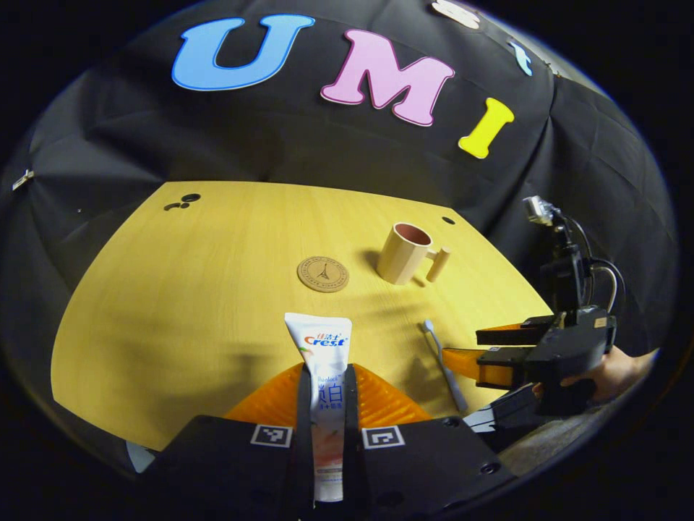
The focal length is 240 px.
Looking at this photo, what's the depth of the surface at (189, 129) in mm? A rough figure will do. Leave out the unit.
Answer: 399
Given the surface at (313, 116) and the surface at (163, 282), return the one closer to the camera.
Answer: surface at (163, 282)
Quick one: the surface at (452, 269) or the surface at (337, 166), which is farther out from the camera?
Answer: surface at (337, 166)
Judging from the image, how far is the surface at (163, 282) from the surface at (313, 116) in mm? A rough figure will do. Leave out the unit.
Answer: 543
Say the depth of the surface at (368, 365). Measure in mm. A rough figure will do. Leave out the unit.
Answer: 280
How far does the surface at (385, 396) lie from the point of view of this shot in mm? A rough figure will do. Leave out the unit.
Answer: 93
